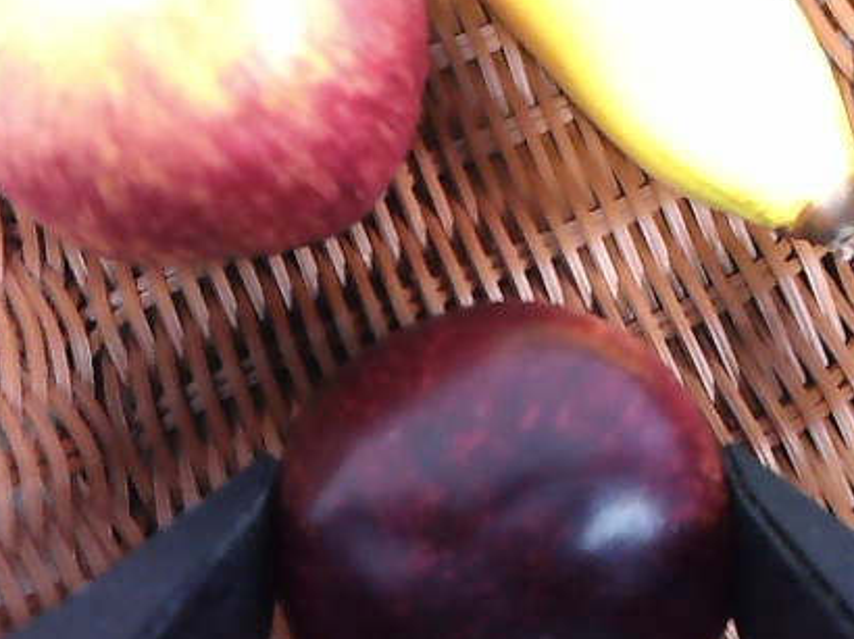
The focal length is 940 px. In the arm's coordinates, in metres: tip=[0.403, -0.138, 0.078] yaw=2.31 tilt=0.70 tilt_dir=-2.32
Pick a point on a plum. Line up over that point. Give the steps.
Plum: at (505, 521)
Where the gripper would land: (513, 478)
Gap right in the picture ≈ 0.000 m
Gap up in the picture ≈ -0.007 m
Picture right, in the arm's axes = (cos(yaw), sin(yaw)) = (cos(2.31), sin(2.31)) = (-0.674, 0.739)
Picture up, in the arm's axes = (-sin(yaw), cos(yaw)) = (-0.739, -0.674)
Move = gap right × picture right + gap up × picture up = 0.000 × (-0.674, 0.739) + (-0.007) × (-0.739, -0.674) = (0.005, 0.005) m
Goal = tip + move = (0.403, -0.138) + (0.005, 0.005) = (0.408, -0.133) m
Length of the move = √(0.005² + 0.005²) = 0.007 m
Already lined up (within 0.02 m)? 0.007 < 0.02, so yes
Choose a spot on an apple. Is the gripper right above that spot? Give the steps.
Apple: at (165, 1)
Where the gripper would land: (513, 478)
Gap right in the picture ≈ -0.040 m
Gap up in the picture ≈ 0.054 m
Picture right, in the arm's axes = (cos(yaw), sin(yaw)) = (cos(2.31), sin(2.31)) = (-0.674, 0.739)
Picture up, in the arm's axes = (-sin(yaw), cos(yaw)) = (-0.739, -0.674)
Move = gap right × picture right + gap up × picture up = -0.040 × (-0.674, 0.739) + 0.054 × (-0.739, -0.674) = (-0.013, -0.066) m
Goal = tip + move = (0.403, -0.138) + (-0.013, -0.066) = (0.390, -0.204) m
Length of the move = √((-0.013)² + (-0.066)²) = 0.067 m
Lined up (within 0.02 m)? 0.067 ≥ 0.02, so no
